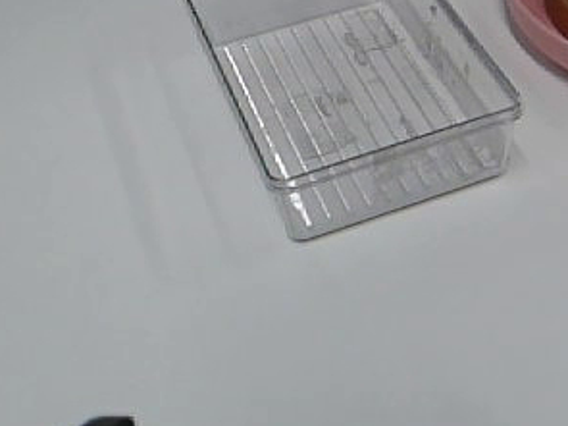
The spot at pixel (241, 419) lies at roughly 41.6 centimeters from the camera.
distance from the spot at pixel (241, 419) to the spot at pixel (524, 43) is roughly 29.4 centimeters
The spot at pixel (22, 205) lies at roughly 52.3 centimeters from the camera.
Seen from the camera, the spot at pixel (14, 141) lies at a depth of 55.8 centimeters.
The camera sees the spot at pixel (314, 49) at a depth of 58.5 centimeters.
